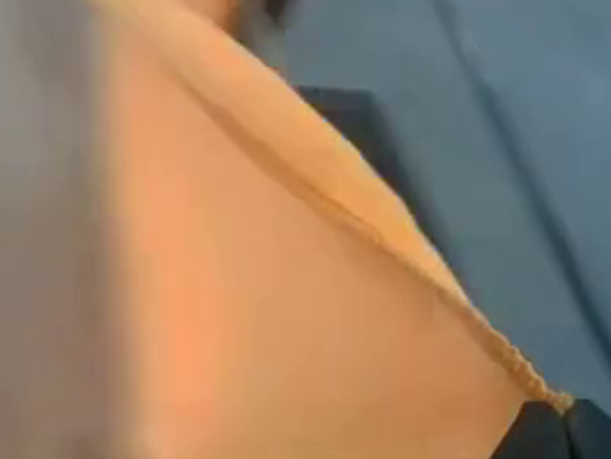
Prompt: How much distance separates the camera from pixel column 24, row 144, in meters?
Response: 0.478 m

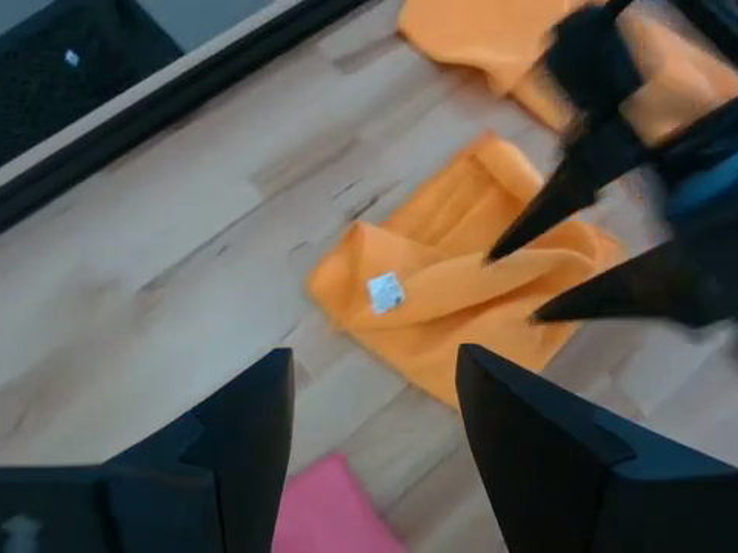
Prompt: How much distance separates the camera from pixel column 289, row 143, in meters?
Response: 0.392 m

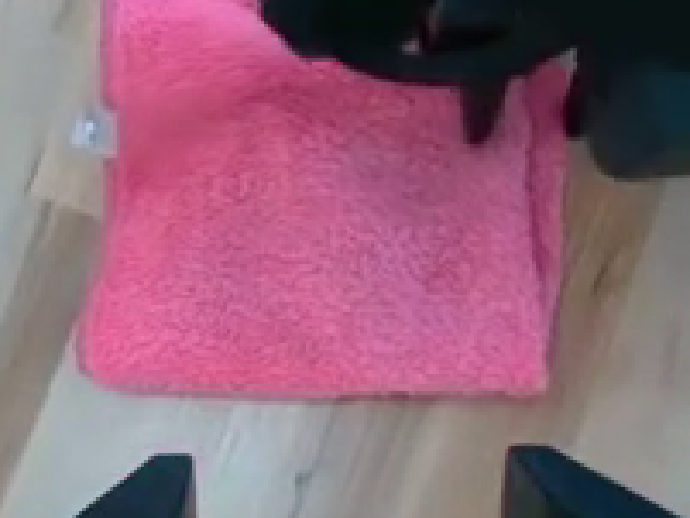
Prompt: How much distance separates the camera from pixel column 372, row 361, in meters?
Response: 0.359 m

